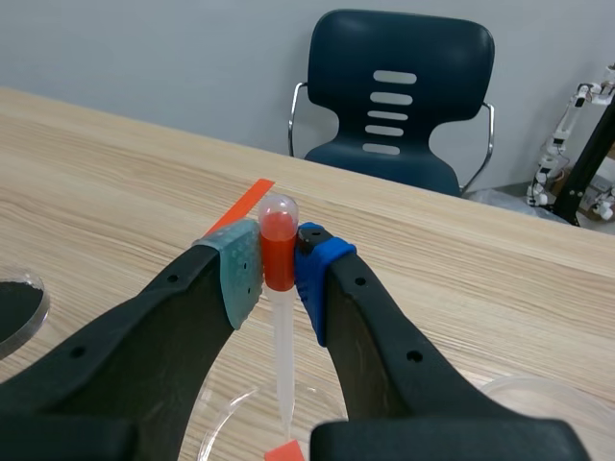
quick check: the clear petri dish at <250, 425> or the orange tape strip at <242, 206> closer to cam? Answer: The clear petri dish.
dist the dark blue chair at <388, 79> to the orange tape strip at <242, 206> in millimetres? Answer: 733 mm.
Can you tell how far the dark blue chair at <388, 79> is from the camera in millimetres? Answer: 971 mm.
